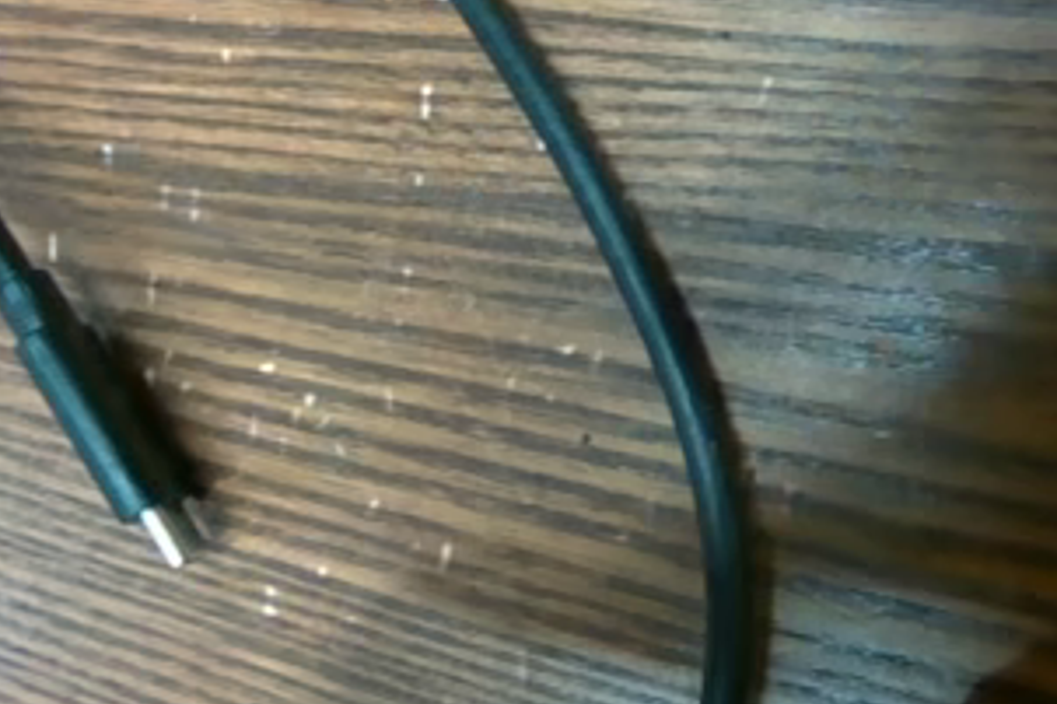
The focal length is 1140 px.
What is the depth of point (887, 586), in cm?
9.7
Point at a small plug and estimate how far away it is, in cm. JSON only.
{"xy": [103, 404], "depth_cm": 12.1}
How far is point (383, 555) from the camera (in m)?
0.119
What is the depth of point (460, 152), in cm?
10.7
